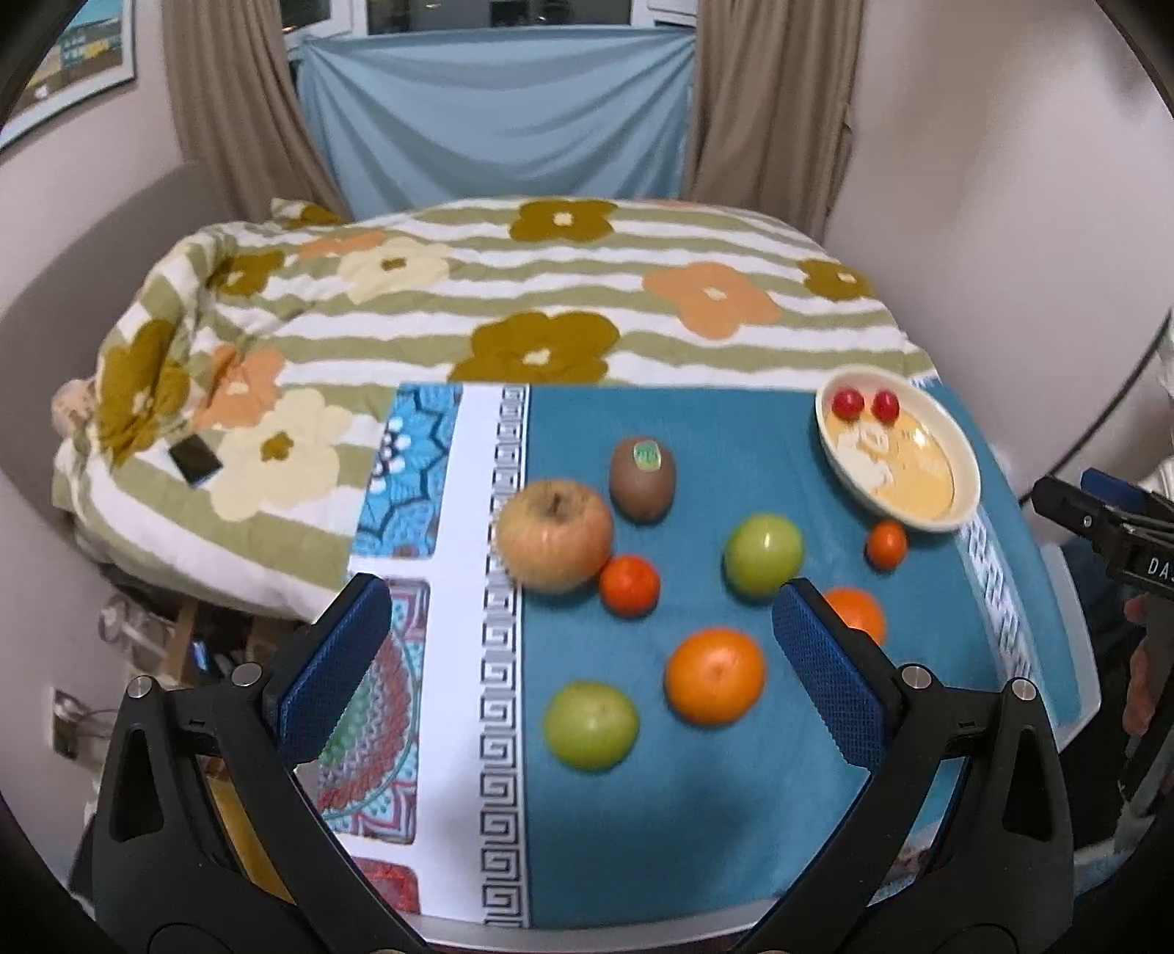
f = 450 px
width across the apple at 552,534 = 7.0 centimetres
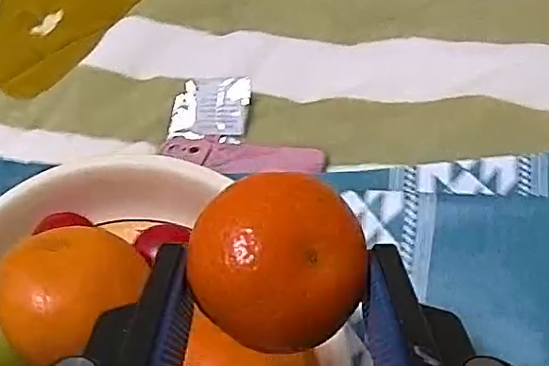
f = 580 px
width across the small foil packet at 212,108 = 7.1 centimetres
